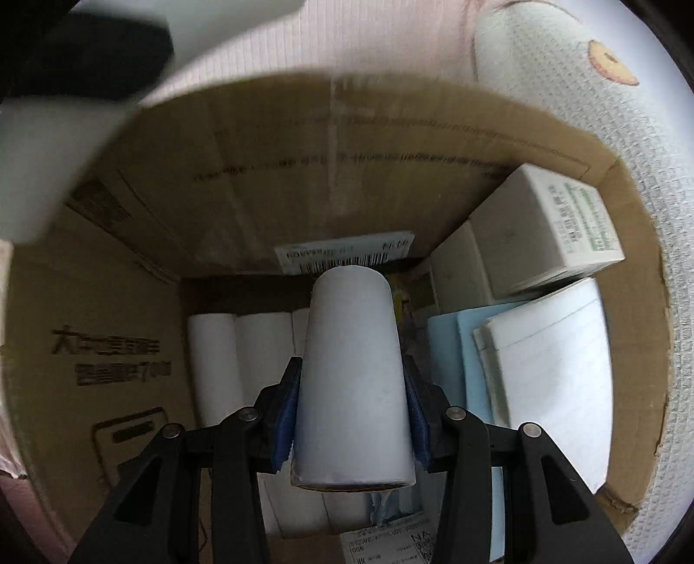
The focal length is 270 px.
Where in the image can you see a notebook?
(555, 382)

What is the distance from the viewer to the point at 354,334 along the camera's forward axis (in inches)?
4.06

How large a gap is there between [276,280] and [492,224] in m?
0.17

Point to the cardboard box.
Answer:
(130,243)

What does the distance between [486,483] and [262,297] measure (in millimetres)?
210

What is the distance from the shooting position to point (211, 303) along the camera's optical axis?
0.705 feet

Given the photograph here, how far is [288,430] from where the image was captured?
0.08 metres

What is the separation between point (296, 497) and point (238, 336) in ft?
0.52

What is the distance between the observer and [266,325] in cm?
21.4

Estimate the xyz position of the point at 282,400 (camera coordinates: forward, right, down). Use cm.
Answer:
(8.3, -2.2, 3.7)

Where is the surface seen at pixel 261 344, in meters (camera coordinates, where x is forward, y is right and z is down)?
(0.211, -0.070, 0.045)

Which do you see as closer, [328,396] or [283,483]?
[328,396]

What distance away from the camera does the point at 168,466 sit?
0.153 ft

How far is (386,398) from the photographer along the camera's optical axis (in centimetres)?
8.3

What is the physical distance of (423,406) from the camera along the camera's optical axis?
0.253ft

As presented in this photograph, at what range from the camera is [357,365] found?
91mm

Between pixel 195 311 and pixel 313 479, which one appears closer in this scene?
pixel 313 479

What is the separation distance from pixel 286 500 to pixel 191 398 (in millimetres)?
129

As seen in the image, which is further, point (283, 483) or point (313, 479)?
point (283, 483)
